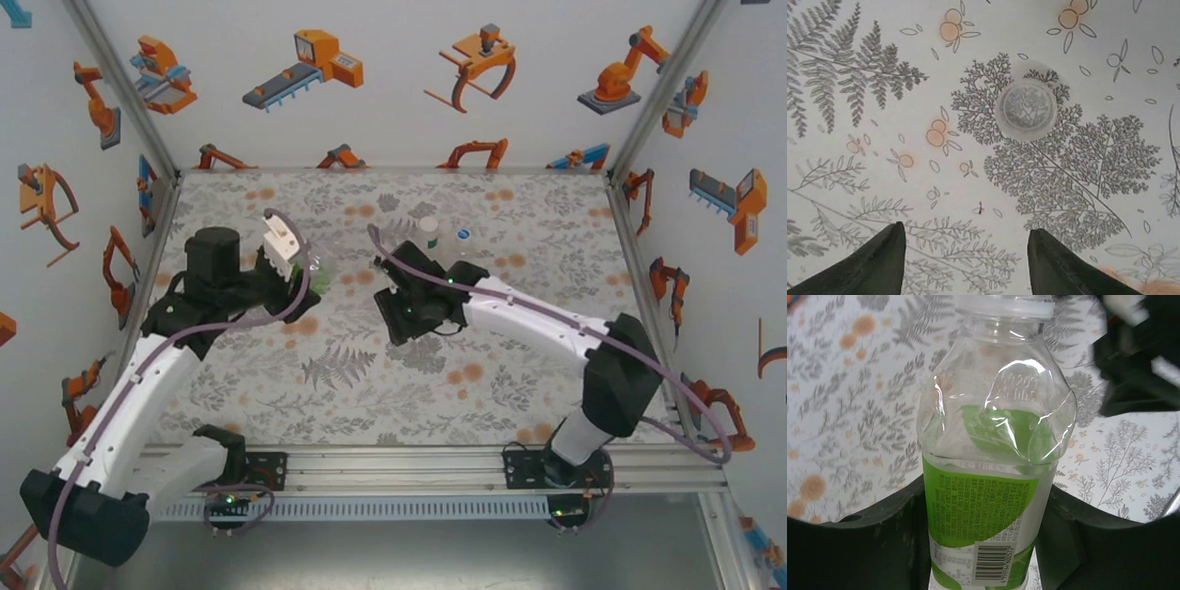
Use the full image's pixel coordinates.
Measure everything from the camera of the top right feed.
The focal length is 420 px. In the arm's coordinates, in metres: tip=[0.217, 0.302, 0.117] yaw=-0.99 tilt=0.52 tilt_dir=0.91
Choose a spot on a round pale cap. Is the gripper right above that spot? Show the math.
Round pale cap: at (1027, 108)
Spot straight below the gripper: (1000, 149)
Gap right in the picture ≈ 0.014 m
Gap up in the picture ≈ 0.025 m
Picture right, in the arm's axes = (cos(yaw), sin(yaw)) = (cos(-0.99), sin(-0.99)) = (0.549, -0.836)
Picture up, in the arm's axes = (-sin(yaw), cos(yaw)) = (0.836, 0.549)
Move = gap right · picture right + gap up · picture up = 0.014 · (0.549, -0.836) + 0.025 · (0.836, 0.549) = (0.029, 0.002) m
Goal = tip + move = (0.217, 0.302) + (0.029, 0.002) = (0.246, 0.304) m
Length of the move = √(0.029² + 0.002²) = 0.029 m
Lined up (within 0.02 m)? 0.029 ≥ 0.02, so no
